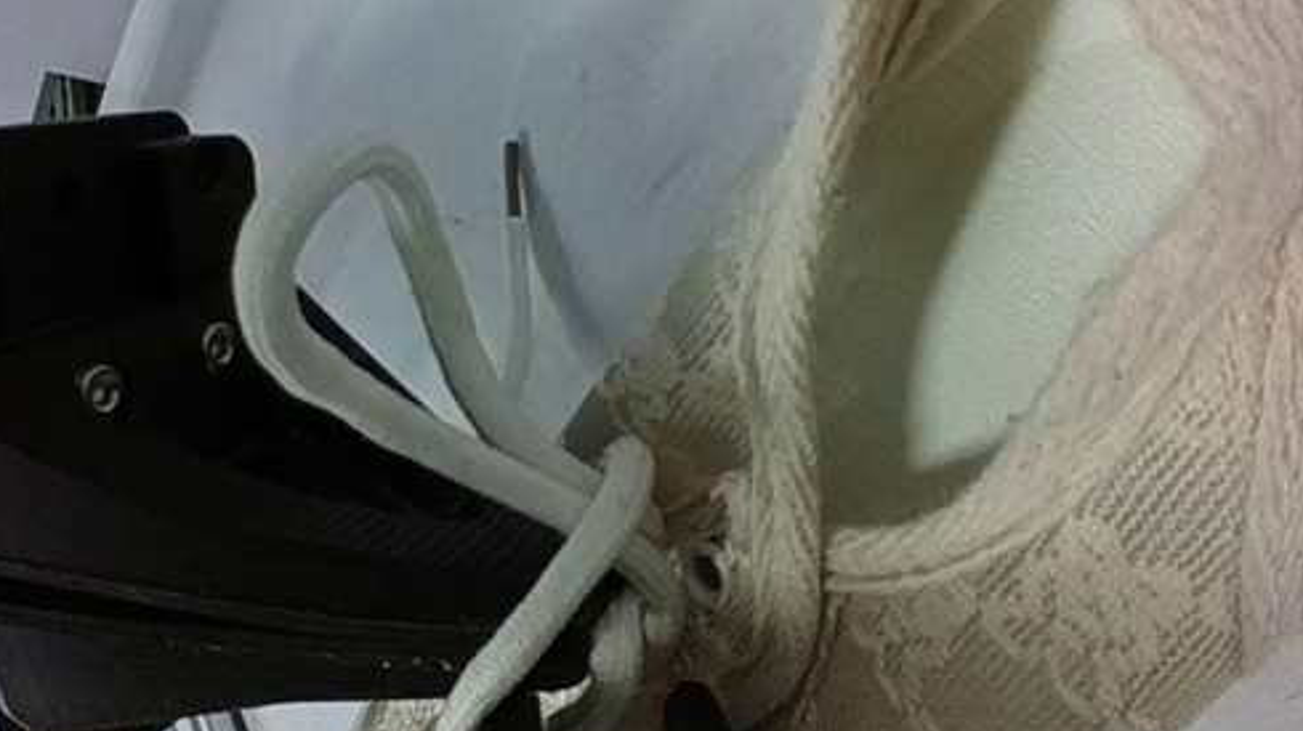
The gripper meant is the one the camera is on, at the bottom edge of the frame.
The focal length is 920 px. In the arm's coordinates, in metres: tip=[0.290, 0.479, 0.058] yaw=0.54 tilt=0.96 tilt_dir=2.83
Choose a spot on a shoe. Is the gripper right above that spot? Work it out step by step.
Shoe: pixel (1147, 304)
Where the gripper would land: (625, 711)
Error right in the image ≈ 0.060 m
Error up in the image ≈ 0.038 m
Image right, in the arm's axes = (cos(yaw), sin(yaw)) = (cos(0.54), sin(0.54)) = (0.858, 0.514)
Image up, in the arm's axes = (-sin(yaw), cos(yaw)) = (-0.514, 0.858)
Move = error right × image right + error up × image up = 0.060 × (0.858, 0.514) + 0.038 × (-0.514, 0.858) = (0.032, 0.063) m
Target = tip + move = (0.290, 0.479) + (0.032, 0.063) = (0.322, 0.542) m
Length of the move = √(0.032² + 0.063²) = 0.071 m
Lined up (within 0.02 m)? 0.071 ≥ 0.02, so no
